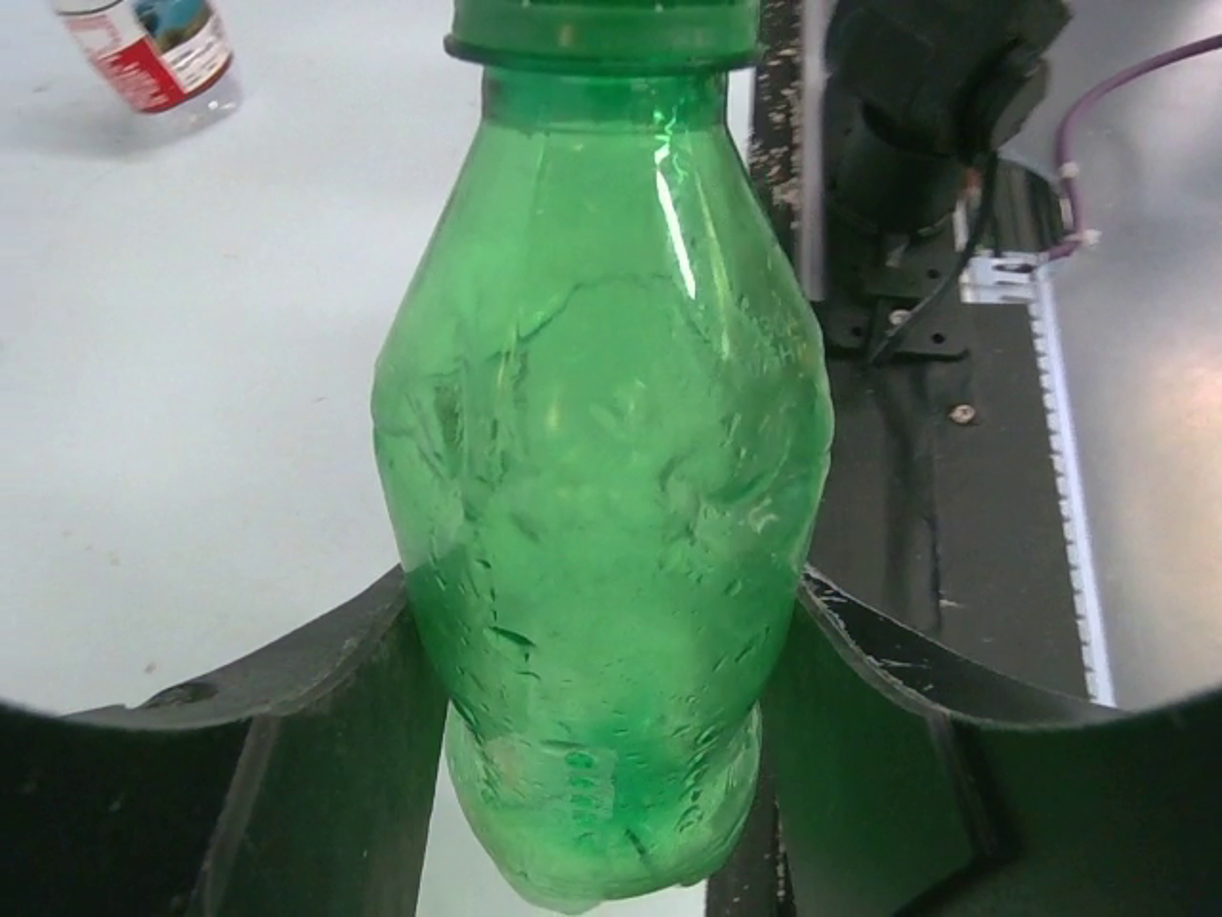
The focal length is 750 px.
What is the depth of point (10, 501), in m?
0.36
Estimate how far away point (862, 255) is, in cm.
39.7
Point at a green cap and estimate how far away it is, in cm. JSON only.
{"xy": [583, 37], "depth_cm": 6.8}
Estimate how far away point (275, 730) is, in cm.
6.7
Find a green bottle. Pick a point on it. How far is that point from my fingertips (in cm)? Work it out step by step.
Where the fingertips would meet: pixel (608, 553), depth ≈ 14.9 cm
Green bottle: pixel (604, 409), depth ≈ 8.0 cm
Forward = object depth - fingertip depth = 8.0 - 14.9 = -6.9 cm
Right of the fingertips ≈ 0.0 cm
Down from the fingertips ≈ -2.3 cm
Distance = sqrt(forward^2 + right^2 + down^2) = sqrt((-6.9)^2 + 0.0^2 + (-2.3)^2) = 7.3 cm
